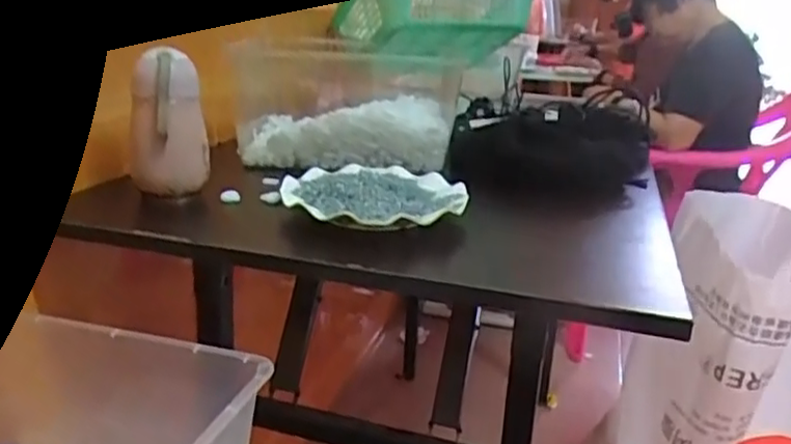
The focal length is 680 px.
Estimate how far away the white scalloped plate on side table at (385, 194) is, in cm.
68.5
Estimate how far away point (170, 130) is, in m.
0.65
